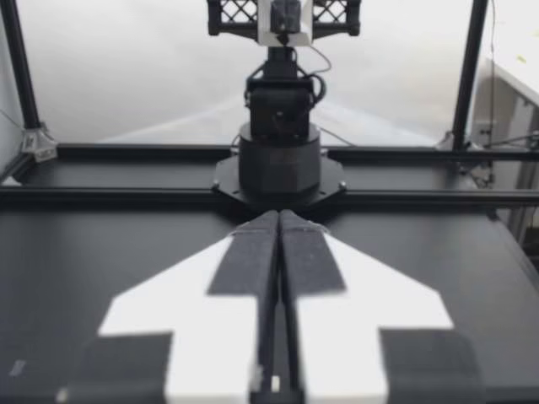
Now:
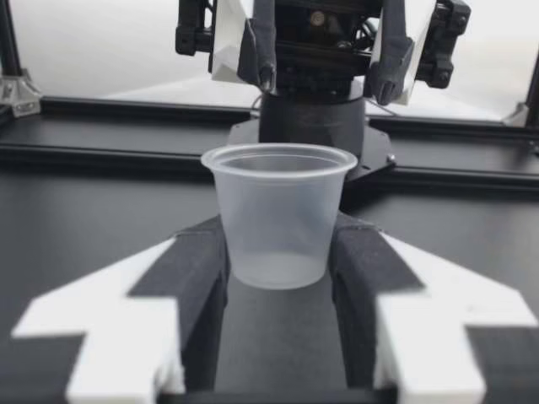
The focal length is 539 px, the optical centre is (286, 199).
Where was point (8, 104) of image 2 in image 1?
[31, 152]
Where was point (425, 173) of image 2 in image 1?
[369, 194]
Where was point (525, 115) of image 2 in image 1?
[452, 142]
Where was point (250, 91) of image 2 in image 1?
[230, 131]
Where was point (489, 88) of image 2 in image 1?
[425, 119]
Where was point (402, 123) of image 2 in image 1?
[353, 152]
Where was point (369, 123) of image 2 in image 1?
[327, 154]
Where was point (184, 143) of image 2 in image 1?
[178, 179]
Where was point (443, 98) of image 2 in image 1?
[386, 127]
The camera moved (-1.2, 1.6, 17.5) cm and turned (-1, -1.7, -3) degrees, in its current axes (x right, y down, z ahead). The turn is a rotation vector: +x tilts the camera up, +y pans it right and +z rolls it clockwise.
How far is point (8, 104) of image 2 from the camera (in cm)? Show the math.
In image 1: (31, 152)
Lens distortion: small
Without the rotation = (31, 152) rotated by (1, 1.7, 3) degrees = (53, 130)
Parallax in x = 53 - 8 = 45 px
Pixels from centre = 53 - 286 = -233 px
Depth = (focal length × move right - pixels from centre × move ahead) / parallax = (539 × (-1.2) - (-233) × 17.5) / 45 = (-646.8 - (-4077.5)) / 45 = 3430.7 / 45 = 76.2 cm
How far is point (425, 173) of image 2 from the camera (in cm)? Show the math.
In image 1: (369, 194)
Lens distortion: small
Without the rotation = (369, 194) rotated by (1, 1.7, 3) degrees = (386, 189)
Parallax in x = 386 - 425 = -39 px
Pixels from centre = 386 - 286 = 100 px
Depth = (focal length × move right - pixels from centre × move ahead) / parallax = (539 × (-1.2) - 100 × 17.5) / (-39) = (-646.8 - 1750) / (-39) = -2396.8 / (-39) = 61.5 cm
